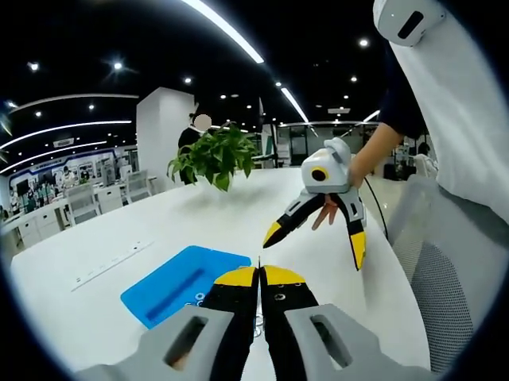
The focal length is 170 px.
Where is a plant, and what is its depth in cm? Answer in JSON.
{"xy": [227, 151], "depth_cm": 62.7}
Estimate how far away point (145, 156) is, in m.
2.89
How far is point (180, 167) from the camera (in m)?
0.62
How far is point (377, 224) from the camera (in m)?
0.36
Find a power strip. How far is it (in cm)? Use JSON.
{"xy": [138, 246], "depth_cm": 34.6}
